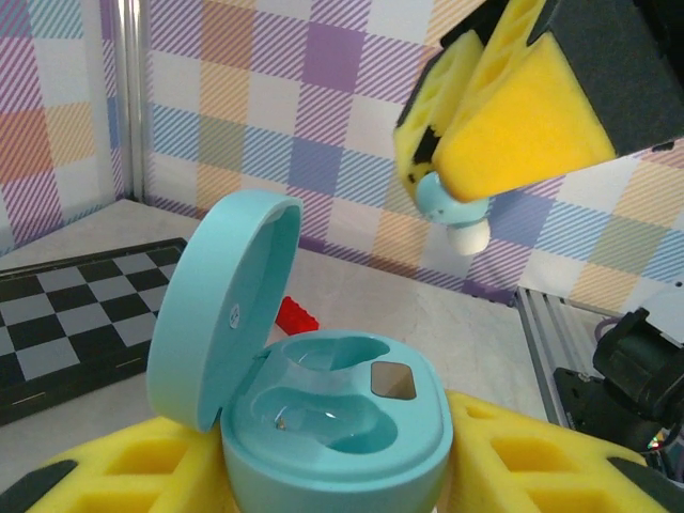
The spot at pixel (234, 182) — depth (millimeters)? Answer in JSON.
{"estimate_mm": 778}

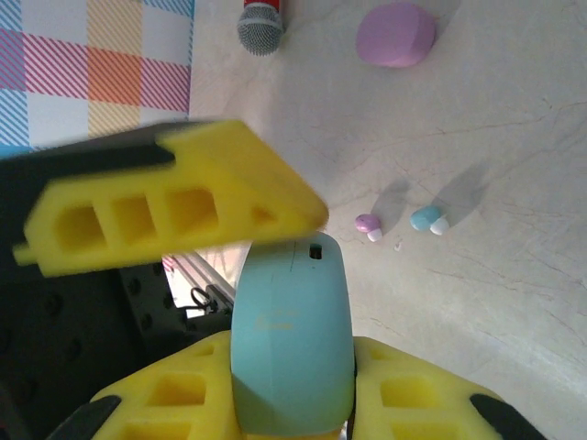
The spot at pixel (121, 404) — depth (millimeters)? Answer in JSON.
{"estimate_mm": 61}

